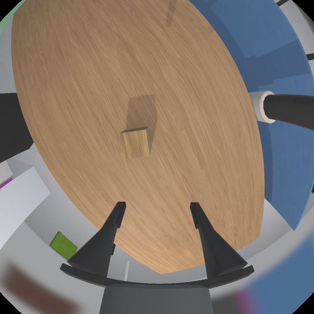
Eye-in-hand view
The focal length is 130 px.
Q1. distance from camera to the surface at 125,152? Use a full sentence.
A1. The distance between the camera and the surface at 125,152 comes out to 246 millimetres.

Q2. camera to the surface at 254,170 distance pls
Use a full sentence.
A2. The camera is separated from the surface at 254,170 by 314 millimetres.

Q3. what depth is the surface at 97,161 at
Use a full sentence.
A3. From where the picture was taken, the surface at 97,161 is about 309 millimetres away.

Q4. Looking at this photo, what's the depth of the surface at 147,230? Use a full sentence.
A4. The range from the camera to the surface at 147,230 is 396 millimetres.

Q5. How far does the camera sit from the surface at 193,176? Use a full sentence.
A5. The depth at the surface at 193,176 is 321 millimetres.

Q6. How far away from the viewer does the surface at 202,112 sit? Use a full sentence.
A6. The distance from the camera to the surface at 202,112 is 265 millimetres.

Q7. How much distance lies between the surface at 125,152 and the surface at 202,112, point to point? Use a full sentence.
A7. The actual distance between the surface at 125,152 and the surface at 202,112 is close to 188 millimetres.

